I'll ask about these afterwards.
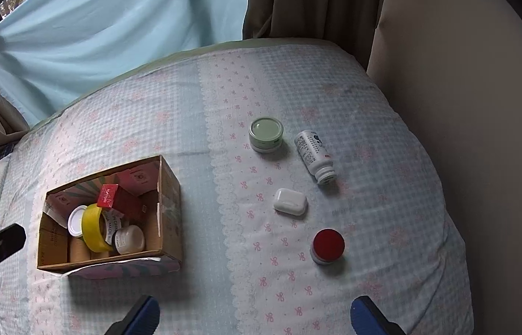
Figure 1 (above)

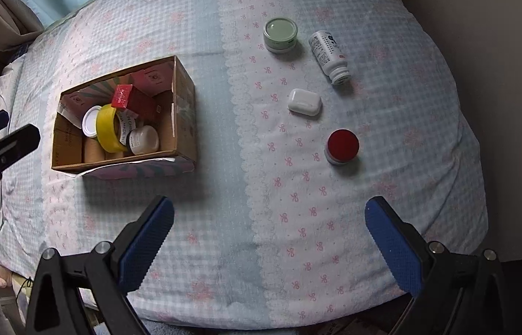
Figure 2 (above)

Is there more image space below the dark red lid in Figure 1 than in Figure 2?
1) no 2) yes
1) no

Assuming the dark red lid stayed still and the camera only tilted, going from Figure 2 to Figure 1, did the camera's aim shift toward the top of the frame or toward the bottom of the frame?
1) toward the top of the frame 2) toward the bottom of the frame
1) toward the top of the frame

